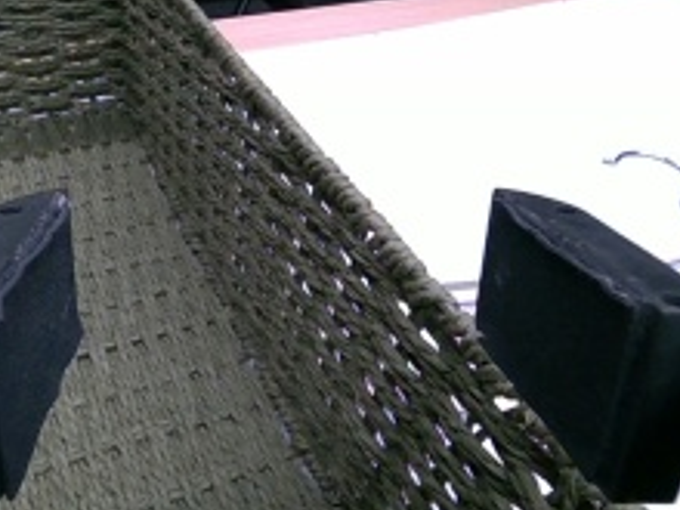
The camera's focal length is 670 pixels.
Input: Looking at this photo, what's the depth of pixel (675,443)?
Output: 84 mm
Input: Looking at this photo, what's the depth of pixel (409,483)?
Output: 196 mm
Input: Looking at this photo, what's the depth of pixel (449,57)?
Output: 537 mm
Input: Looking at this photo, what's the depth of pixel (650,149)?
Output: 477 mm
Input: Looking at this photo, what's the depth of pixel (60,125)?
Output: 378 mm
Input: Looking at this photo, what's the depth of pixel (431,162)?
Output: 425 mm
